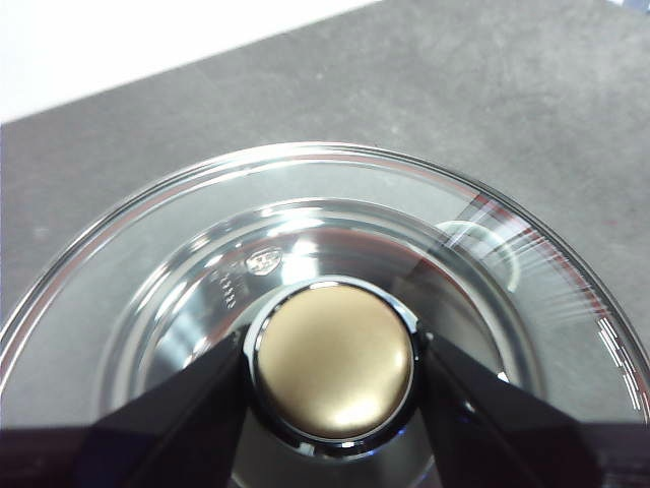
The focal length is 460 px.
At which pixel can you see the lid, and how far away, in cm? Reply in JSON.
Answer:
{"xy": [152, 264], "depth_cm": 18.7}

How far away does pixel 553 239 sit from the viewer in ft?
0.606

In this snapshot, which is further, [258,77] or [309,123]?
[258,77]

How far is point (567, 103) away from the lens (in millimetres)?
633

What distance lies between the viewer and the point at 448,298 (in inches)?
7.56

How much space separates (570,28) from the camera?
2.483ft

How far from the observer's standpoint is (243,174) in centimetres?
19.8

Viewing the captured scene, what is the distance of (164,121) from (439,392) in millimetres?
562

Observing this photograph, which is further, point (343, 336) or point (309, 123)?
point (309, 123)

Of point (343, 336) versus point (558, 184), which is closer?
point (343, 336)

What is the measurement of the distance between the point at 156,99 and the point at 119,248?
0.486 metres

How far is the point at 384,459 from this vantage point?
0.119 metres

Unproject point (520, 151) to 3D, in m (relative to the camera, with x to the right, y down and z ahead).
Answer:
(0.231, -0.114, 0.570)

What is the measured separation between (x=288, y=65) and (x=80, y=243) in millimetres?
544

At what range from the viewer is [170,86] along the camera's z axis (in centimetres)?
62.0

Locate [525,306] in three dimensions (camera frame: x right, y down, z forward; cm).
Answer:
(7.7, 2.5, 18.5)

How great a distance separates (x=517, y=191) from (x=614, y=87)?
0.282 meters

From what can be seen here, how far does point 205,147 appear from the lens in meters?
0.549
